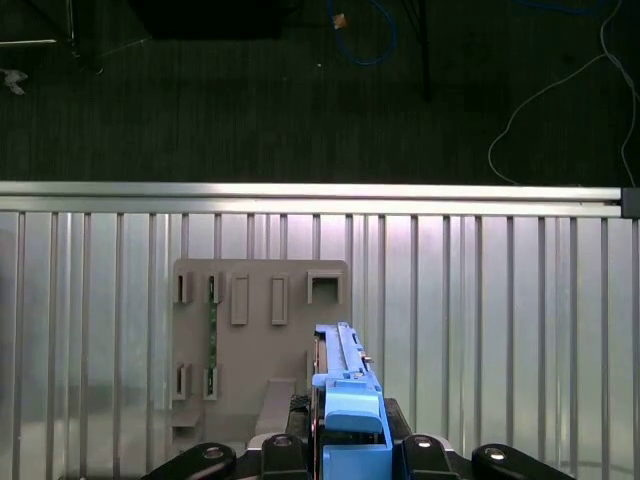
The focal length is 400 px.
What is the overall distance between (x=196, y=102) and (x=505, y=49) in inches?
41.48

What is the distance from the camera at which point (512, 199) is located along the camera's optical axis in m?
0.485

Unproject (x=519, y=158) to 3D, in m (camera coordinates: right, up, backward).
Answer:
(0.668, 0.291, -1.318)

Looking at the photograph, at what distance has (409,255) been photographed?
48.3 cm

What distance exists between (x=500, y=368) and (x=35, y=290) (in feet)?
1.883

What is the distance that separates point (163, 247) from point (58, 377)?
0.202m

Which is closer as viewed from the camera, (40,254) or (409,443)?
(409,443)

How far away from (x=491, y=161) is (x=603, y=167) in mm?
390

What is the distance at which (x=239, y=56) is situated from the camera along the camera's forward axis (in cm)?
130.6

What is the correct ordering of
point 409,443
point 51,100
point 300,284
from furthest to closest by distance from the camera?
point 51,100, point 300,284, point 409,443

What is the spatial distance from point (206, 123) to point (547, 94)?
115.0 centimetres

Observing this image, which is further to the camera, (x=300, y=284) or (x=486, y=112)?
(x=486, y=112)

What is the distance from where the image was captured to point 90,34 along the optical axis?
51.12 inches

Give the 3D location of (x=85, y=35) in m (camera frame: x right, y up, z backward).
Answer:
(-0.780, 0.696, -1.298)

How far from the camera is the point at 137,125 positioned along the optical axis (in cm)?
129.6

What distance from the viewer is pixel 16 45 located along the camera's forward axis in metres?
1.137

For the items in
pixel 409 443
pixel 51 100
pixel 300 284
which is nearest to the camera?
pixel 409 443

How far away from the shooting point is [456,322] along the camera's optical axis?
0.482 meters

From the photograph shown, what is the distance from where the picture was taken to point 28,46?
3.771ft

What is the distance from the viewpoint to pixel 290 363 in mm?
465

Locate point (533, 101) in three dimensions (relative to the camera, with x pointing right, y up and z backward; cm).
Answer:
(71.9, 48.5, -132.4)

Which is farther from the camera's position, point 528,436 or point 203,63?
point 203,63

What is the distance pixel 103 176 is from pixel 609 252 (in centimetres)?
136.4
